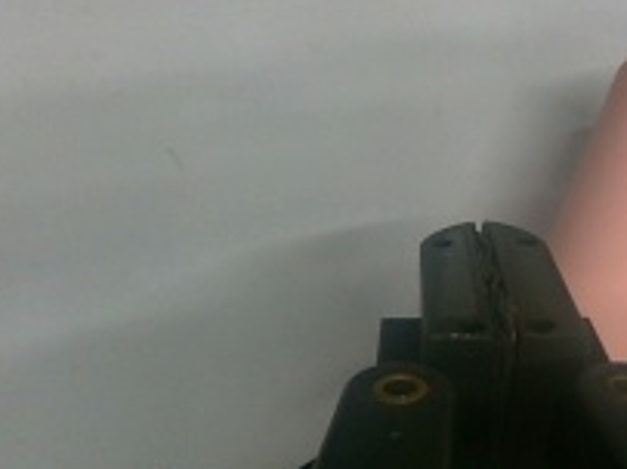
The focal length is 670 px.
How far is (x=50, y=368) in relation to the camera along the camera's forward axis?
0.428 feet

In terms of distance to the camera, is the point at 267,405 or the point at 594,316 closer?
the point at 594,316

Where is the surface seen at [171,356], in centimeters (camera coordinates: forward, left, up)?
(13.0, 2.6, -2.3)

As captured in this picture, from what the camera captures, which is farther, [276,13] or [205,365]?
[276,13]

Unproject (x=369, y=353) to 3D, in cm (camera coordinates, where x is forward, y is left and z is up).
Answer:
(12.7, -1.1, -2.3)

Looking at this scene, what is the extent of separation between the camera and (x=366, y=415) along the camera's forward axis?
0.065 meters

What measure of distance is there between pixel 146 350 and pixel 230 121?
50 millimetres

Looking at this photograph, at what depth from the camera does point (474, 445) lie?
0.245ft

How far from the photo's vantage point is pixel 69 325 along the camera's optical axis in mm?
133

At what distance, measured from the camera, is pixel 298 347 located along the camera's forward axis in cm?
12.9

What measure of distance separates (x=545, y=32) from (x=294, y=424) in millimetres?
103

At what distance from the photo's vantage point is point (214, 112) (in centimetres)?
14.7

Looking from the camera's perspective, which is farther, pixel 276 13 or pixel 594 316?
pixel 276 13

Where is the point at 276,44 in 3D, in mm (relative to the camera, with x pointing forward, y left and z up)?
(152, 8, 42)

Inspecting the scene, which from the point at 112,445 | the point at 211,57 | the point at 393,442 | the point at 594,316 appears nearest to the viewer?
the point at 393,442

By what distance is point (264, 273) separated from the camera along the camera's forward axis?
0.134 m

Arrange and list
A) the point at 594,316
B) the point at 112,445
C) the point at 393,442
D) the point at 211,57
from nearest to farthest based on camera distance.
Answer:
the point at 393,442 → the point at 594,316 → the point at 112,445 → the point at 211,57

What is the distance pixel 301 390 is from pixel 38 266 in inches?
2.21

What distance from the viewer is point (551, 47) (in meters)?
0.149

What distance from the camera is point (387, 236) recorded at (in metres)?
0.136

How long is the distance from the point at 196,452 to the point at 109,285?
0.036 meters

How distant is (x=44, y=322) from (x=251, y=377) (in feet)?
0.132
